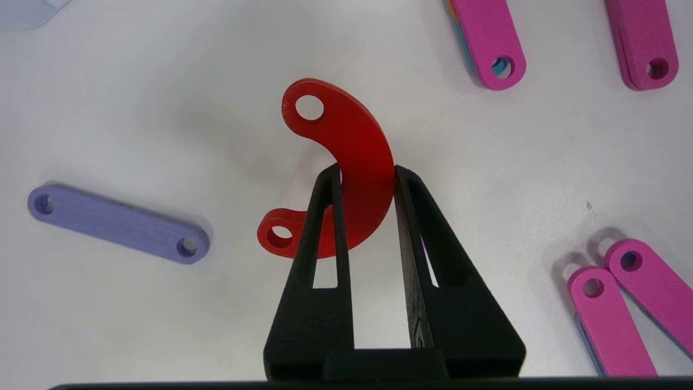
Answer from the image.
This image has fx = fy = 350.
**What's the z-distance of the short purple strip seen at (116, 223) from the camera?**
around 16.8 cm

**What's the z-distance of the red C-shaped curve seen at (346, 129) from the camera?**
around 12.2 cm

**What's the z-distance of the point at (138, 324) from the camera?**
around 18.1 cm

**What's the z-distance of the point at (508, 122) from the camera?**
around 15.9 cm

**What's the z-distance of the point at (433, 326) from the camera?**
around 7.1 cm

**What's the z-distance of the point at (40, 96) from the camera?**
around 17.1 cm

